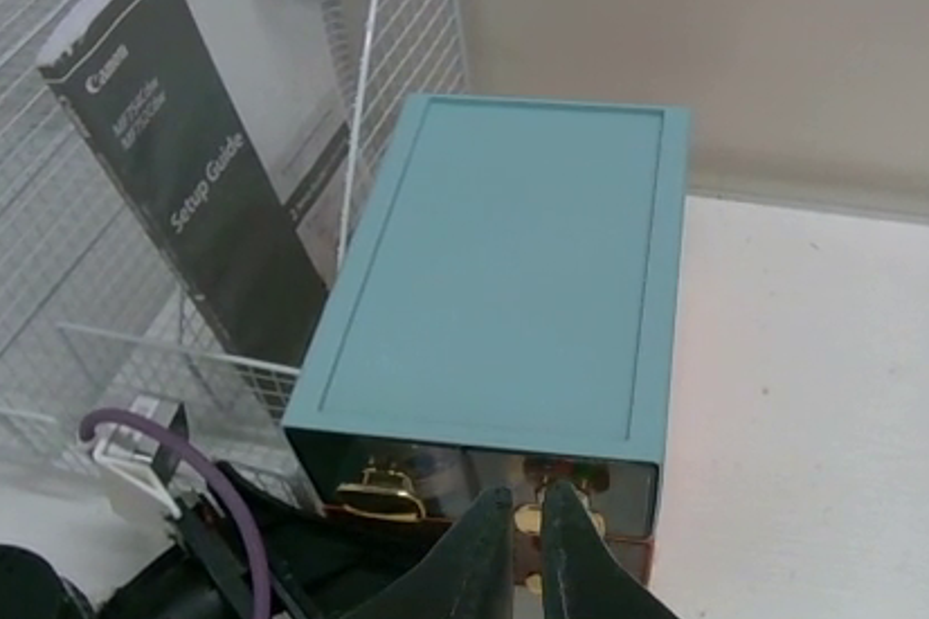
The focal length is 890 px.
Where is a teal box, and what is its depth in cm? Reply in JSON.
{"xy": [493, 343], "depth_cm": 40.0}
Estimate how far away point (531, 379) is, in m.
0.387
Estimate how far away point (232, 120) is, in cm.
46.1
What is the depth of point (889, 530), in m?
0.498
